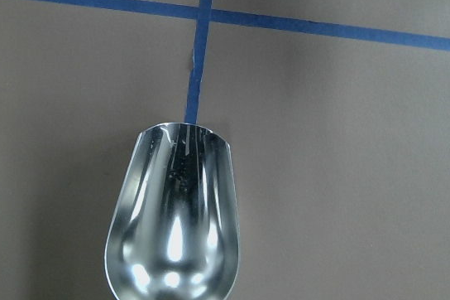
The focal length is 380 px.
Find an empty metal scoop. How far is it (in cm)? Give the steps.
Position in the image: (169, 222)
Edges: (113, 213), (238, 237)
Size in pixels = √((238 - 113)² + (237 - 213)²) = 127 px
True size ≈ 9.6 cm
Distance = focal length × true size / size in pixels = 380 × 9.6 / 127 = 28.7 cm
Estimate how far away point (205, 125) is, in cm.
31.1
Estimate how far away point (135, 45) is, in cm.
31.0
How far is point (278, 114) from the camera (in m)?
0.31
